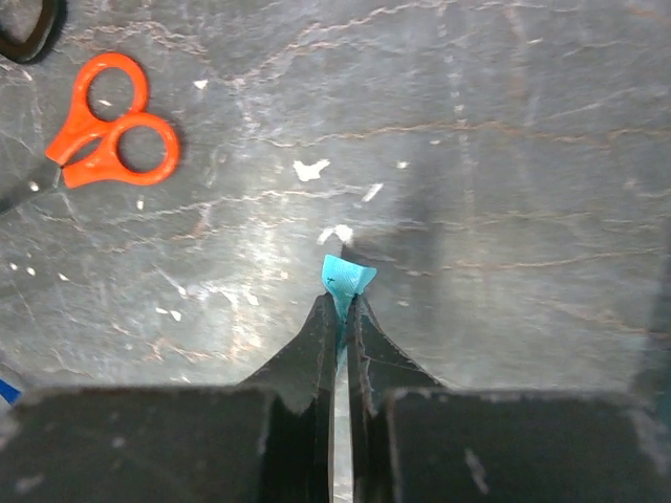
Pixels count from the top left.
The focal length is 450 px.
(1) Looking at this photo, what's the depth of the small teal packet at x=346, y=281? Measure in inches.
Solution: ~5.8 inches
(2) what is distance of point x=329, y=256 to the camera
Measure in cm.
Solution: ~15.3 centimeters
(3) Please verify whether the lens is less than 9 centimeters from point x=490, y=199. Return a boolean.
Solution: false
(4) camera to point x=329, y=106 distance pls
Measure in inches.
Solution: ~5.8 inches
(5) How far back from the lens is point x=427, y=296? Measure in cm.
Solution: ~15.7 centimeters
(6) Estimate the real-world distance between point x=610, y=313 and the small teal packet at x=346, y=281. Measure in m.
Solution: ~0.090 meters
